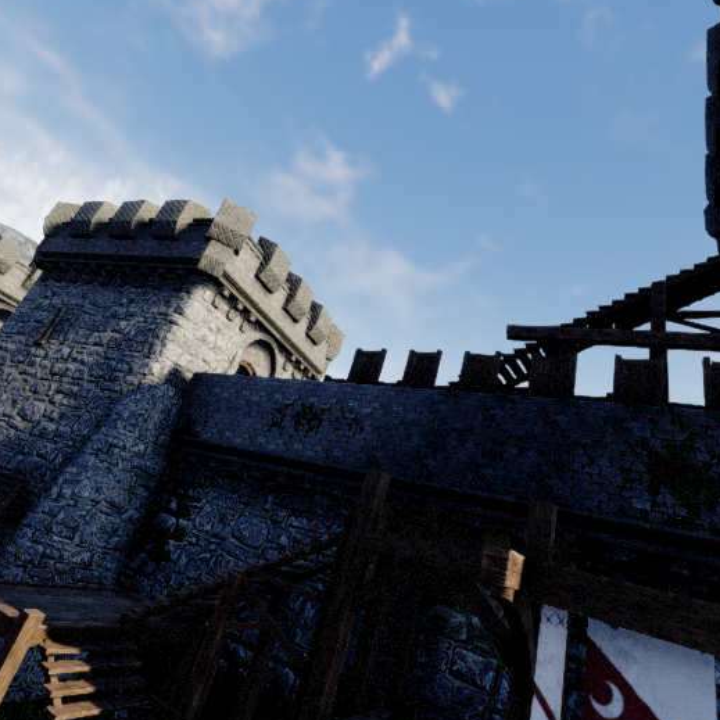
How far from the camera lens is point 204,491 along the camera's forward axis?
15.3 m

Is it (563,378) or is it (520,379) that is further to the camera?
(520,379)

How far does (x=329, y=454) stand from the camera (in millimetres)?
12929

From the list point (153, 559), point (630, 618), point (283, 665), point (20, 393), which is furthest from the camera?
point (20, 393)

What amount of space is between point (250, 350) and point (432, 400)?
11.8 meters

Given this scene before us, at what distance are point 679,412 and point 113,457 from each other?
15.9m

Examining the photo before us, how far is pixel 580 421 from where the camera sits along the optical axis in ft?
32.5

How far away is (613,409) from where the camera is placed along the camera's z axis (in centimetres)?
964

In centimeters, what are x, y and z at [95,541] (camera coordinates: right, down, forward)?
(-781, 536, 1413)

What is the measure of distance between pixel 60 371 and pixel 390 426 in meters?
13.6

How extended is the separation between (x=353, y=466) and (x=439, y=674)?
499 centimetres

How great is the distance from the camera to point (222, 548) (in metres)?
13.9

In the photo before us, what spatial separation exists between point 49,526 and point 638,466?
15.7m

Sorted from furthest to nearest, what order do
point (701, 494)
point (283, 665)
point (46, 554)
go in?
point (46, 554) → point (283, 665) → point (701, 494)

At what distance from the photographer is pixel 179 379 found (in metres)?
17.3

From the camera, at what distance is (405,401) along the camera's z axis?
491 inches

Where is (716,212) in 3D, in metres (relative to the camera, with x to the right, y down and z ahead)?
(15.56, -6.42, 17.93)

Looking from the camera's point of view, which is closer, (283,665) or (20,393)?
(283,665)

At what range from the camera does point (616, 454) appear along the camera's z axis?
9231 mm

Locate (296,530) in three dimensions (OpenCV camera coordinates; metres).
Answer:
(-1.74, 4.77, 12.91)

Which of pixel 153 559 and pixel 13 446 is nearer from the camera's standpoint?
pixel 153 559

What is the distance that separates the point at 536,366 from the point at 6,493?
17044 millimetres

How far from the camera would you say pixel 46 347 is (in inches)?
748
